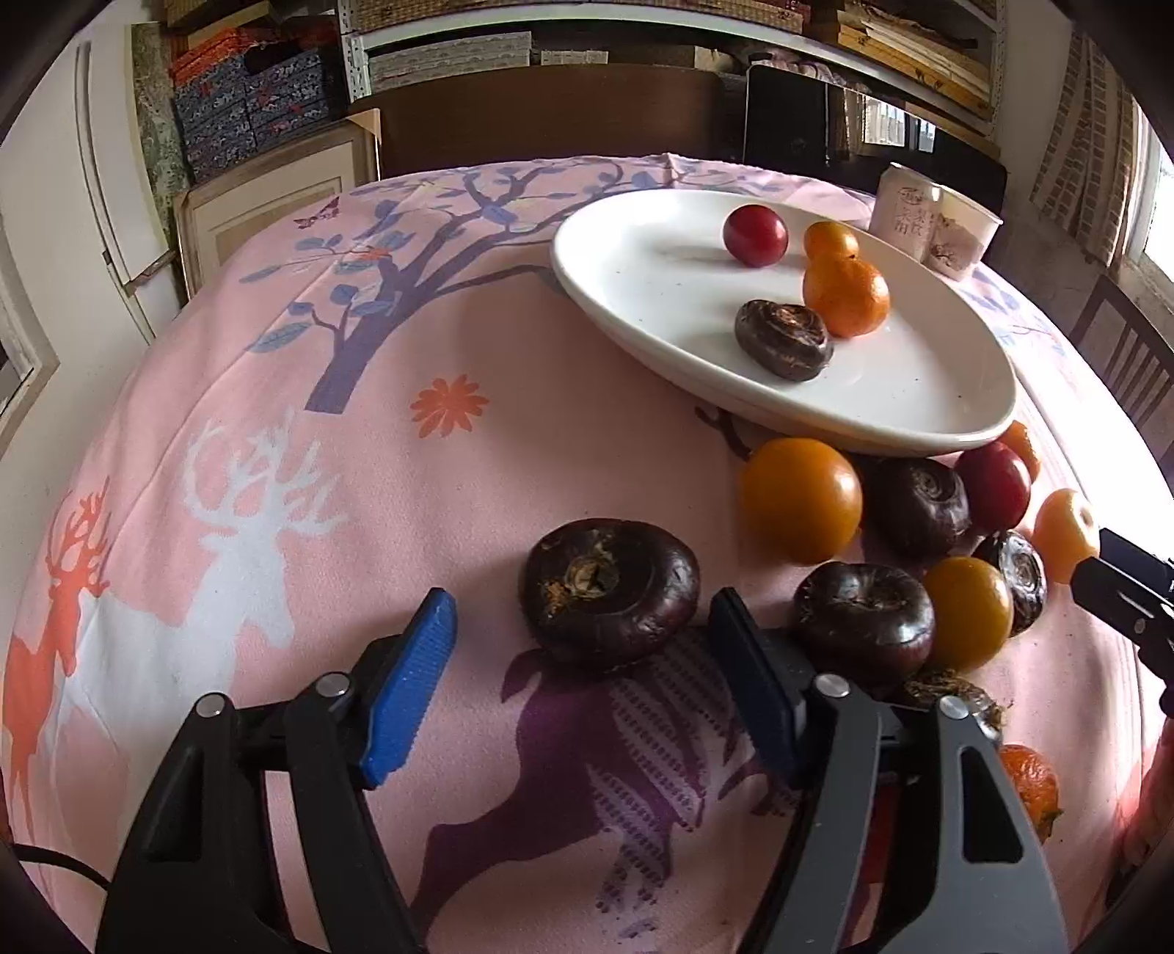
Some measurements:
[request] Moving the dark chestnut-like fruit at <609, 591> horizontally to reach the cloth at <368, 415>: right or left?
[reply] left
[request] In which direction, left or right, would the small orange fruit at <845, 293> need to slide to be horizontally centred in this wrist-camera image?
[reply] left
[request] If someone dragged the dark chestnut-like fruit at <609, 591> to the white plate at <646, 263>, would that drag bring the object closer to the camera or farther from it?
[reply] farther
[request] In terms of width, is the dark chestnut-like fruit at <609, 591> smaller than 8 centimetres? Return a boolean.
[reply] true
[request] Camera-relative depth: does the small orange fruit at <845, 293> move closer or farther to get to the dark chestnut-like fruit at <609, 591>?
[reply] closer
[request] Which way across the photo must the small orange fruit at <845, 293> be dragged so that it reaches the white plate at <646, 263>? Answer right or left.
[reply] left
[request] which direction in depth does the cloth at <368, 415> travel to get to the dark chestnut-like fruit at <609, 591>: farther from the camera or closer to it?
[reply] closer
